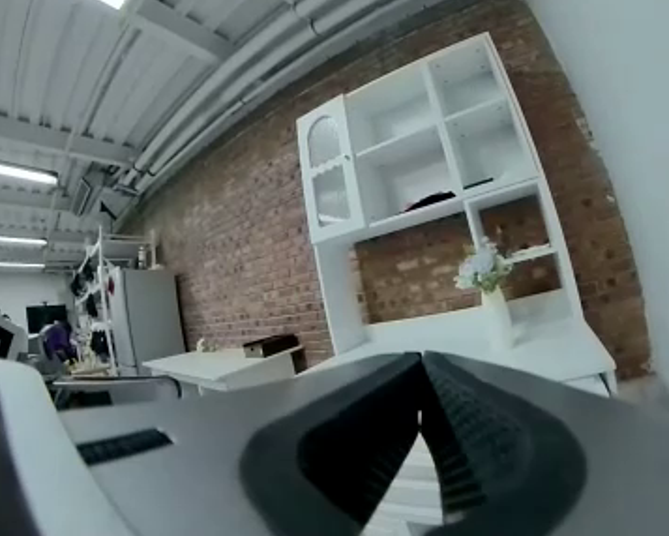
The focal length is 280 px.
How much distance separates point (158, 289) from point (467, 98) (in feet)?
9.783

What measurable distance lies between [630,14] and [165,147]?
3.295 metres

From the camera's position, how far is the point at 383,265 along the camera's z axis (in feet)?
4.668

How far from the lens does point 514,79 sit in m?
0.934

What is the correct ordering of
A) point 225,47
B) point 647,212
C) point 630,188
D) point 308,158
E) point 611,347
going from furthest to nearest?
point 225,47 > point 308,158 > point 611,347 > point 630,188 > point 647,212

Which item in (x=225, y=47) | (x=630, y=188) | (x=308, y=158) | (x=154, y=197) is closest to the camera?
(x=630, y=188)

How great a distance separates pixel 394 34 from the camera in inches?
51.44

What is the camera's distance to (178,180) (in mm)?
2875

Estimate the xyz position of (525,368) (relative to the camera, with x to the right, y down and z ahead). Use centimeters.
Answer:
(42.5, 25.6, 55.9)

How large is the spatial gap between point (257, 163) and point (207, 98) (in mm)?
709

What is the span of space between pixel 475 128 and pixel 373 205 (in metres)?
0.546

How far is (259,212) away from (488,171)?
153.3 centimetres

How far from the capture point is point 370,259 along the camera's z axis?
4.827 feet

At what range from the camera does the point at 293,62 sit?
5.267ft

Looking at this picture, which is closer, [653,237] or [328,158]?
[653,237]

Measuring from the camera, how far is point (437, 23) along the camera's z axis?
3.726ft

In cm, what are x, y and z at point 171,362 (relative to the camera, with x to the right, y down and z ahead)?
(-115.5, 67.5, 198.7)

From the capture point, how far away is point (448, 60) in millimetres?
898

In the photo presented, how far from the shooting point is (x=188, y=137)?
225.7cm

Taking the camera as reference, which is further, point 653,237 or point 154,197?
point 154,197

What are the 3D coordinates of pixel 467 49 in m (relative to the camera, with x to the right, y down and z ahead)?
(0.487, -0.869, 0.828)

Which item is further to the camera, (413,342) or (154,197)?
(154,197)

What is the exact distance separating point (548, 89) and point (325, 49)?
140.8cm
